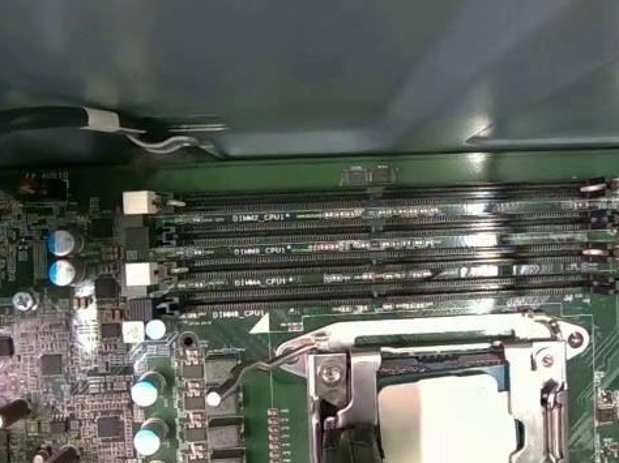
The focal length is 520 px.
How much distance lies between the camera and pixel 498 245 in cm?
16.6

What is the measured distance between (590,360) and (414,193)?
0.082m

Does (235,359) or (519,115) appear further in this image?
(235,359)

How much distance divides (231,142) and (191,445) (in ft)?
0.316

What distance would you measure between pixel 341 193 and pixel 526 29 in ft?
0.302

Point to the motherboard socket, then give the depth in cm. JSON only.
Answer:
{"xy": [546, 414], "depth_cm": 16.3}

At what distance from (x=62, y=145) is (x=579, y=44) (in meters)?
0.119

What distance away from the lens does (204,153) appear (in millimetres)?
162

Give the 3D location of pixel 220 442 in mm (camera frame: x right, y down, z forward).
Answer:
(-27, 65, 157)

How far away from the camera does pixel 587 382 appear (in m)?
0.169

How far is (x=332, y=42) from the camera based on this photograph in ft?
0.274

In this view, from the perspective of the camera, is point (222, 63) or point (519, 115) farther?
point (519, 115)

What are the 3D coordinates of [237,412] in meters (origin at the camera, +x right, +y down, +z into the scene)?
(-0.023, 0.057, 0.161)

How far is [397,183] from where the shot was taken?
16.6 centimetres

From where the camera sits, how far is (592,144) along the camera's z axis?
16.4 centimetres

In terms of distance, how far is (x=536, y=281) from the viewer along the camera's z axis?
16.7 centimetres

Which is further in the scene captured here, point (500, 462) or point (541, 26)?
point (500, 462)

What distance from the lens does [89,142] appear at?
5.34 inches
